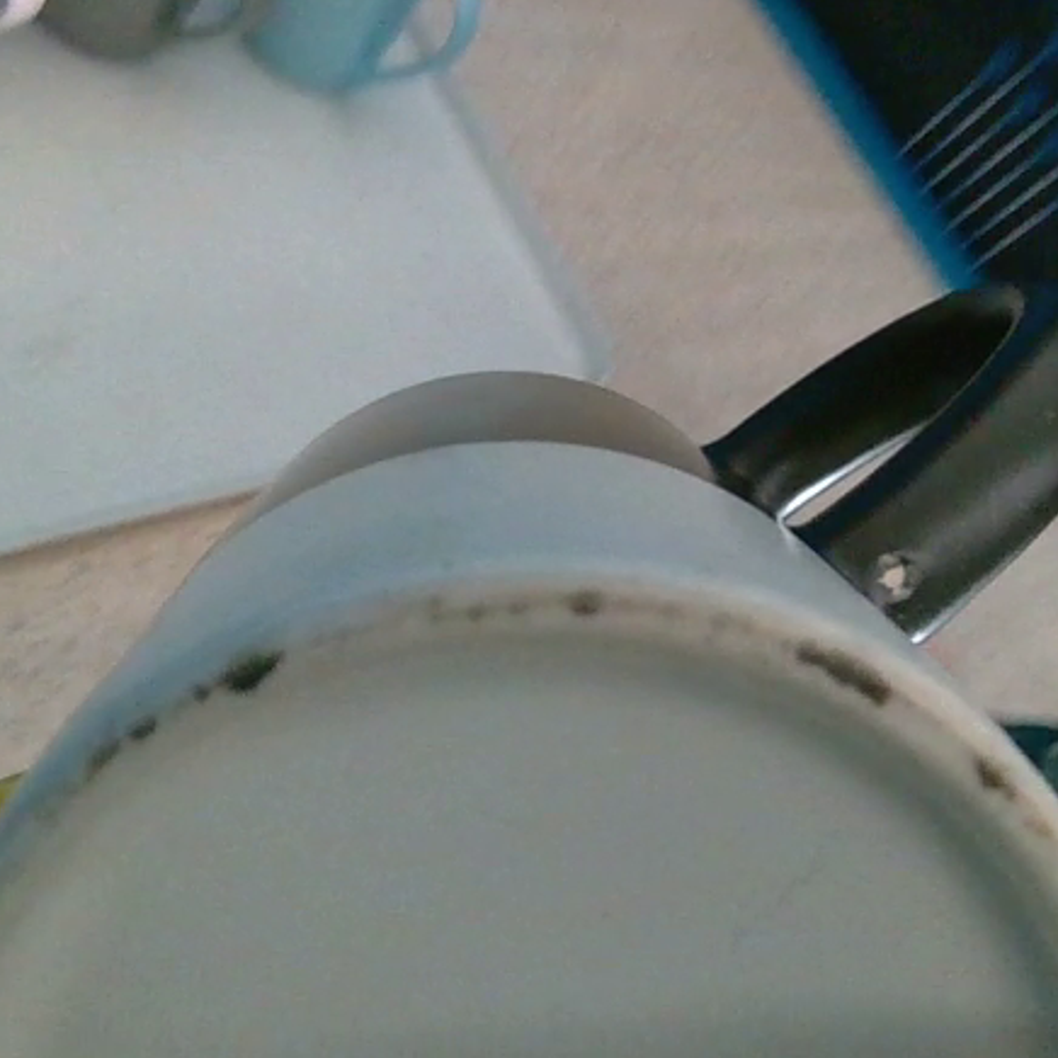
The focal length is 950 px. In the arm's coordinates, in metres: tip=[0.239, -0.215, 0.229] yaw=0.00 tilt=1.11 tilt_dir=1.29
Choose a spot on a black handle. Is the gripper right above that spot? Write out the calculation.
Black handle: at (998, 384)
Spot straight below the gripper: (517, 828)
Error right in the picture ~ 0.025 m
Error up in the picture ~ 0.034 m
Picture right, in the arm's axes = (cos(yaw), sin(yaw)) = (cos(0.00), sin(0.00)) = (1.000, 0.000)
Picture up, in the arm's axes = (-sin(yaw), cos(yaw)) = (0.000, 1.000)
Move = error right * picture right + error up * picture up = 0.025 * (1.000, 0.000) + 0.034 * (0.000, 1.000) = (0.025, 0.034) m
Target = tip + move = (0.239, -0.215) + (0.025, 0.034) = (0.264, -0.181) m
Distance to move = sqrt(0.025**2 + 0.034**2) = 0.042 m
Lined up (within 0.02 m)? 0.042 >= 0.02, so no
